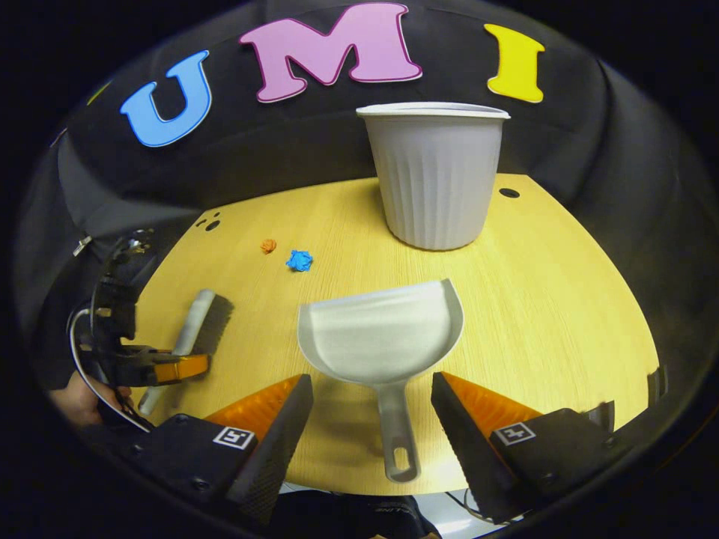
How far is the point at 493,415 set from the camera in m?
0.079

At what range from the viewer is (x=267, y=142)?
46.8 centimetres

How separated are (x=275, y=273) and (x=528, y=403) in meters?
0.431

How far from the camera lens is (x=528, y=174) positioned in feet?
1.661

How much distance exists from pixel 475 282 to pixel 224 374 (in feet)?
1.275

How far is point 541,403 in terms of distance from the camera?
0.165 metres

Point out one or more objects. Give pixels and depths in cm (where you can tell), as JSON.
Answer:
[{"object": "desk", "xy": [548, 300], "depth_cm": 25.8}, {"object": "white ribbed bin", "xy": [432, 176], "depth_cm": 26.7}, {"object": "broom", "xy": [198, 324]}, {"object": "dustpan", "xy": [378, 336], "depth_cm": 27.6}]

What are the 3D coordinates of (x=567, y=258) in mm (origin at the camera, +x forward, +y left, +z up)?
(300, -361, 25)

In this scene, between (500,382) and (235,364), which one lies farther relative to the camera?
(235,364)

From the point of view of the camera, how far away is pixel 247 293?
375 millimetres

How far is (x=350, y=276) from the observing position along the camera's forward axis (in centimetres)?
36.4

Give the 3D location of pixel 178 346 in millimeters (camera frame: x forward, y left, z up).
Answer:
(229, 237, -110)

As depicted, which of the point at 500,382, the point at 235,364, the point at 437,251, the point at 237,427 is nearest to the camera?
the point at 237,427

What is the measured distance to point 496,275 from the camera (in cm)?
31.1

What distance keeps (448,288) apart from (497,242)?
6.28 inches

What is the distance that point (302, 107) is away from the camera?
395 mm

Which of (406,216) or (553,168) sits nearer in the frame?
(406,216)

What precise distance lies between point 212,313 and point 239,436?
31.6 cm
